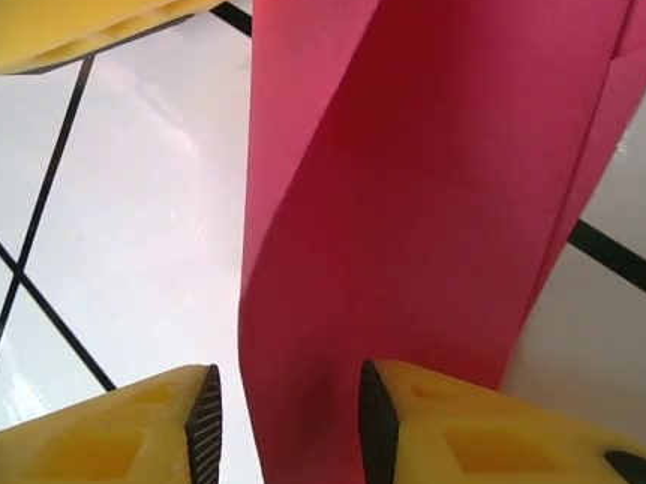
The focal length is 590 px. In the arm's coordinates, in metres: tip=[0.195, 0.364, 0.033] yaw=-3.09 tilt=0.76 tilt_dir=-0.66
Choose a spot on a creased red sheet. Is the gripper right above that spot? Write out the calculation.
Creased red sheet: pixel (433, 140)
Spot straight below the gripper: (345, 365)
Offset right in the picture ≈ 0.016 m
Offset up in the picture ≈ 0.039 m
Picture right, in the arm's axes = (cos(yaw), sin(yaw)) = (cos(-3.09), sin(-3.09)) = (-0.999, -0.052)
Picture up, in the arm's axes = (-sin(yaw), cos(yaw)) = (0.052, -0.999)
Move = offset right * picture right + offset up * picture up = 0.016 * (-0.999, -0.052) + 0.039 * (0.052, -0.999) = (-0.014, -0.040) m
Goal = tip + move = (0.195, 0.364) + (-0.014, -0.040) = (0.181, 0.324) m
Distance to move = sqrt((-0.014)^2 + (-0.040)^2) = 0.042 m
Lined up (within 0.02 m)? 0.042 >= 0.02, so no
